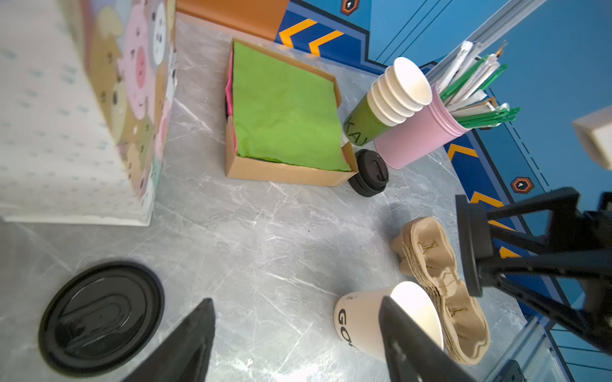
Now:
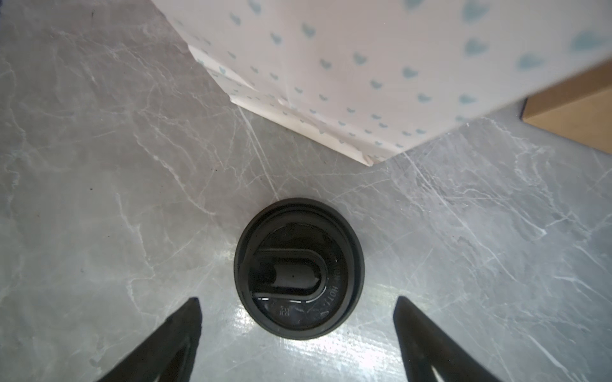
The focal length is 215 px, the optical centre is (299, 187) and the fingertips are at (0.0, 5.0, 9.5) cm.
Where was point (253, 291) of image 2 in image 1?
[65, 347]
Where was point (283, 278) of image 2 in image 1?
[92, 323]
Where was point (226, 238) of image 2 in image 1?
[25, 332]
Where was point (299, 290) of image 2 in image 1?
[109, 324]
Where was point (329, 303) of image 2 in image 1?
[133, 322]
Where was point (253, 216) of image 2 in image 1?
[51, 298]
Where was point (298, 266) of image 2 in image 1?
[104, 308]
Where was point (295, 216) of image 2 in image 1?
[92, 279]
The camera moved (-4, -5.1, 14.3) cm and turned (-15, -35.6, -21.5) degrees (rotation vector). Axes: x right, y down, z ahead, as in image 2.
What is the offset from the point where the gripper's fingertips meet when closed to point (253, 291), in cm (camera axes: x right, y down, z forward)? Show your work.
Same point in image 1: (65, 347)
Lens distortion: small
Without the rotation = (65, 347) rotated by (15, 35.6, 21.5) degrees = (245, 199)
Parallax in y = 199 - 291 = -92 px
Pixels from centre = 199 - 187 = 12 px
Depth = (focal length * move down - pixels from centre * move ahead) / parallax = (215 * (-5.1) - 12 * 14.3) / (-92) = (-1096.5 - 171.6) / (-92) = -1268.1 / (-92) = 13.8 cm
Right of the camera ≈ -2.9 cm
Down from the camera ≈ 6.3 cm
Offset = (right, down, depth) - fingertips = (-2.9, 6.3, 13.8) - (0.0, 5.0, 9.5) = (-2.9, 1.3, 4.3) cm
Between the fingers? no
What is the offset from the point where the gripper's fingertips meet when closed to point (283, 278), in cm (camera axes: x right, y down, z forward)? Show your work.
Same point in image 1: (92, 323)
Lens distortion: small
Without the rotation = (92, 323) rotated by (15, 35.6, 21.5) degrees = (259, 193)
Parallax in y = 193 - 278 = -85 px
Pixels from centre = 193 - 187 = 6 px
Depth = (focal length * move down - pixels from centre * move ahead) / parallax = (215 * (-5.1) - 6 * 14.3) / (-85) = (-1096.5 - 85.8) / (-85) = -1182.3 / (-85) = 13.9 cm
Right of the camera ≈ -1.1 cm
Down from the camera ≈ 5.6 cm
Offset = (right, down, depth) - fingertips = (-1.1, 5.6, 13.9) - (0.0, 5.0, 9.5) = (-1.1, 0.6, 4.4) cm
Between the fingers? no
